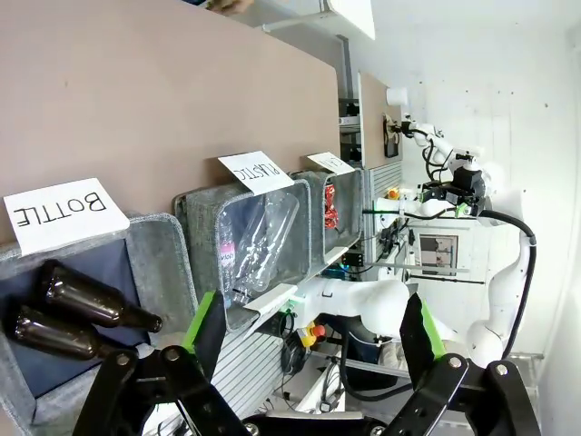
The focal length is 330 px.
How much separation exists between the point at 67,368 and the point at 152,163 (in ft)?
1.048

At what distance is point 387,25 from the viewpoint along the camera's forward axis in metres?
3.272

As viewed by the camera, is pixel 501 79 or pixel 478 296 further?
pixel 478 296

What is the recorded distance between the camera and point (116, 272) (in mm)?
415

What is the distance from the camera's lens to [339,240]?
99.8 centimetres

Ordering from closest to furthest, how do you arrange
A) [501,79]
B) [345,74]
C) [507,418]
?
1. [507,418]
2. [501,79]
3. [345,74]

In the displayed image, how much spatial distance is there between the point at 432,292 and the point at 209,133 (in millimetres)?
4235

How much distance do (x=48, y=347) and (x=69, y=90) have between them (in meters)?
0.310

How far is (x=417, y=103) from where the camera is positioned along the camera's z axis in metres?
3.402

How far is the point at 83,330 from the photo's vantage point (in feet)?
1.059

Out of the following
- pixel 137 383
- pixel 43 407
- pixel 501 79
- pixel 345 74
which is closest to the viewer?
pixel 137 383

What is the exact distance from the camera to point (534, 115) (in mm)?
2776

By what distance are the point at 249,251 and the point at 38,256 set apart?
426mm

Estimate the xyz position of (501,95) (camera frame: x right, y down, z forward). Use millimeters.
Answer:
(2318, -1393, 2904)

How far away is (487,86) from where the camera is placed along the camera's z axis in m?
2.954

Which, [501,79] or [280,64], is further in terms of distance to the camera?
[501,79]

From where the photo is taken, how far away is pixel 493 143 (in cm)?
310.2

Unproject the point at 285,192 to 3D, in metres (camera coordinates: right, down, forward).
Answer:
(-0.010, -0.066, 0.705)

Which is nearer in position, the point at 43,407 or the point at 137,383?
the point at 137,383

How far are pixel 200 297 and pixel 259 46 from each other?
540 mm

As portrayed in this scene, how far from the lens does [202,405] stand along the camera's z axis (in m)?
0.079

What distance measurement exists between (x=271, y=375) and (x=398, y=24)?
3796 mm

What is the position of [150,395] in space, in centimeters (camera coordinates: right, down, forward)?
(-4.7, 5.8, 9.3)
